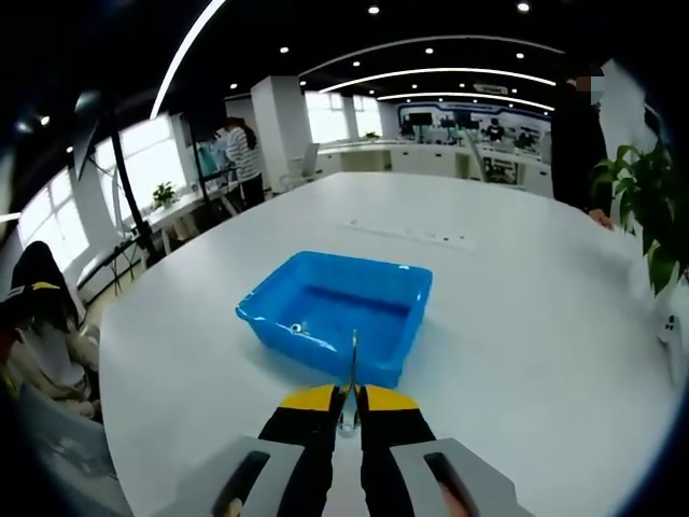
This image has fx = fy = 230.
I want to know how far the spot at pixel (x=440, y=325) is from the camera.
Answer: 9 inches
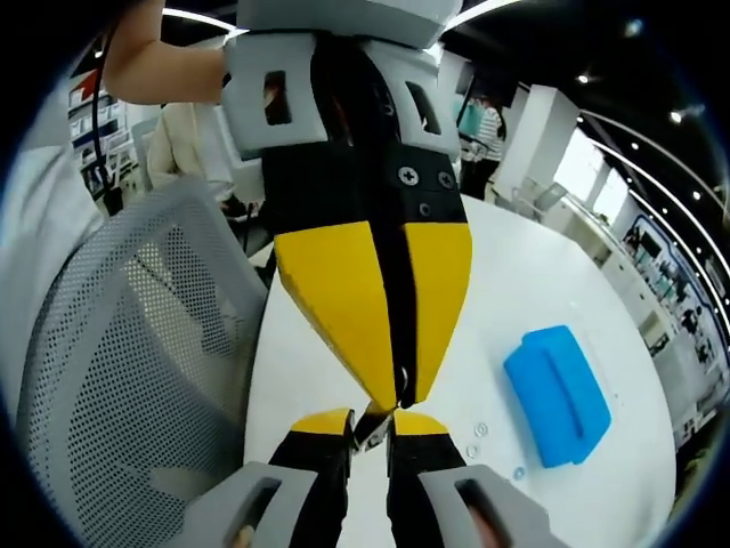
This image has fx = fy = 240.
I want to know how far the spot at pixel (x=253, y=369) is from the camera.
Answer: 8 inches
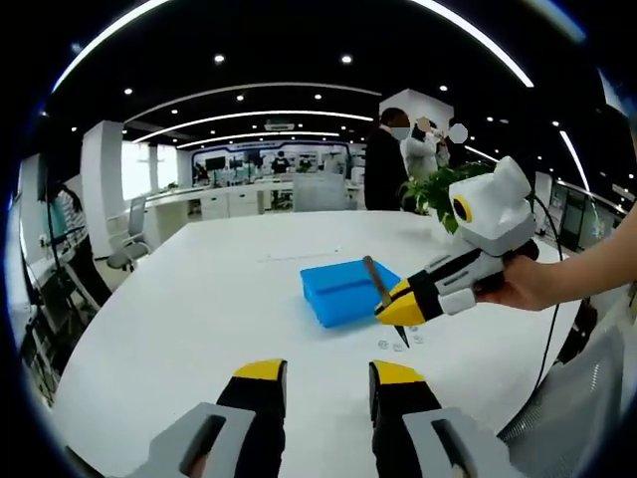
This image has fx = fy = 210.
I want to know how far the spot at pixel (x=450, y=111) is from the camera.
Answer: 94 inches
